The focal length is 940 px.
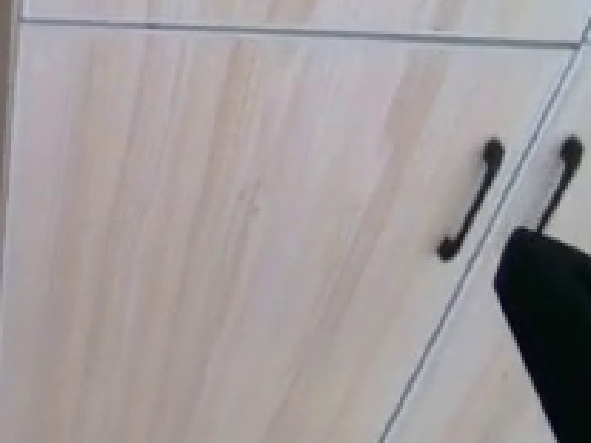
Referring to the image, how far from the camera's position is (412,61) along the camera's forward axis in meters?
0.773

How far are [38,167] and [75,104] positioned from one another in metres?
0.062

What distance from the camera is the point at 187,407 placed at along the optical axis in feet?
3.133

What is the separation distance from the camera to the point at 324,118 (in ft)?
2.555

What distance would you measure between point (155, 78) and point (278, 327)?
31.2cm

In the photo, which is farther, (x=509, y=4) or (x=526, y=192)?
(x=526, y=192)

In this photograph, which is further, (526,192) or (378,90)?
(526,192)

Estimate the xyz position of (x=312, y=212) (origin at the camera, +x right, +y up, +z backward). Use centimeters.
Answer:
(1.2, 0.6, -84.0)

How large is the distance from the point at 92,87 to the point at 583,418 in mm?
612

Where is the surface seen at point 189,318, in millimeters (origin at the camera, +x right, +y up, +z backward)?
(-99, -92, -876)

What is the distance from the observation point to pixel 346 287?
912 millimetres

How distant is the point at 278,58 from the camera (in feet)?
2.394

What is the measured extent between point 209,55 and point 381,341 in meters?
0.395

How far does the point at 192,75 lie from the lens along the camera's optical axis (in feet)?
2.341

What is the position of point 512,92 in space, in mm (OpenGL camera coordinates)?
(169, 102, -824)

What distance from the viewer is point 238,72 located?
28.54 inches

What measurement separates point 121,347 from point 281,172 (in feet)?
0.750

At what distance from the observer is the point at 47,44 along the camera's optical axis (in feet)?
2.158

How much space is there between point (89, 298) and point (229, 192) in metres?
0.159

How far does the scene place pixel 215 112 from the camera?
740 mm
